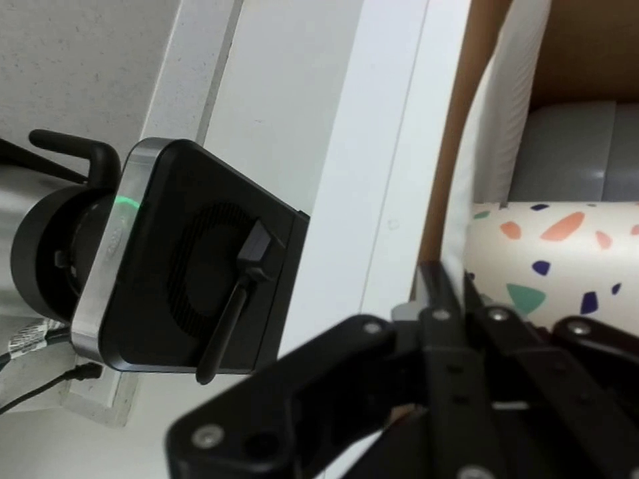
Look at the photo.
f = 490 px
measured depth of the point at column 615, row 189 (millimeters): 314
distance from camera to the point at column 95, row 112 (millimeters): 682
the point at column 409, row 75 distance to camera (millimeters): 208
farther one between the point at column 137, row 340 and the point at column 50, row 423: point at column 50, row 423
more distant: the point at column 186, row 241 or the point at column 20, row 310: point at column 20, row 310
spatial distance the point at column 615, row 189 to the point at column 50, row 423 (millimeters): 765
